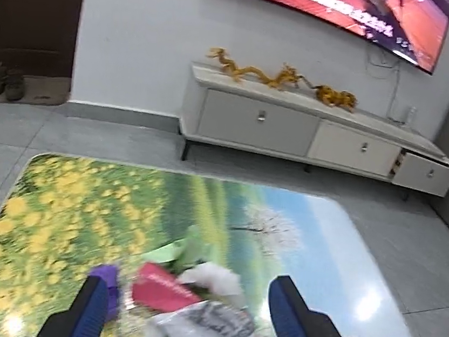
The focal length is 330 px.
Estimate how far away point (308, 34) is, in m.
1.504
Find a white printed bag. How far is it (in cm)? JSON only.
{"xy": [210, 333], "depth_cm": 29.3}
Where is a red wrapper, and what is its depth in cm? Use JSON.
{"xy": [164, 287], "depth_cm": 32.7}
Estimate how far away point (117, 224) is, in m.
0.435
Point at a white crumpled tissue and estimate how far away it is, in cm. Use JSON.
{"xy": [213, 279], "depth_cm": 33.9}
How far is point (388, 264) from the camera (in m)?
1.262
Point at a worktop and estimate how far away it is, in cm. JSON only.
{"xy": [65, 220], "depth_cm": 41.8}
